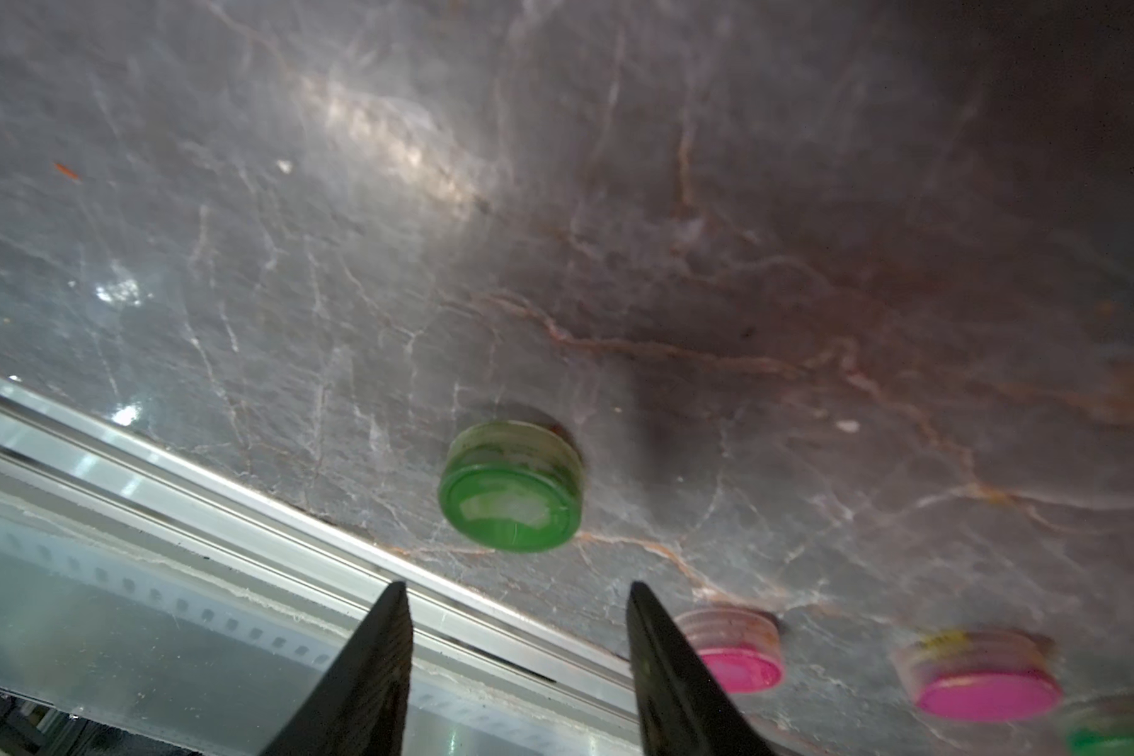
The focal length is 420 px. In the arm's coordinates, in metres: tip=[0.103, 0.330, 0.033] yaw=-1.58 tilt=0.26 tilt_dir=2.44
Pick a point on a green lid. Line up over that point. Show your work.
Green lid: pixel (512, 487)
Spot straight below the gripper: (533, 554)
Gap right in the picture ≈ -0.005 m
Gap up in the picture ≈ 0.023 m
Picture right, in the arm's axes = (cos(yaw), sin(yaw)) = (cos(-1.58), sin(-1.58)) = (-0.009, -1.000)
Picture up, in the arm's axes = (-sin(yaw), cos(yaw)) = (1.000, -0.009)
Move = gap right × picture right + gap up × picture up = -0.005 × (-0.009, -1.000) + 0.023 × (1.000, -0.009) = (0.023, 0.005) m
New position = tip + move = (0.103, 0.330) + (0.023, 0.005) = (0.126, 0.335) m
Distance to move = √(0.023² + 0.005²) = 0.024 m
Lined up already (within 0.02 m)? 0.024 ≥ 0.02, so no
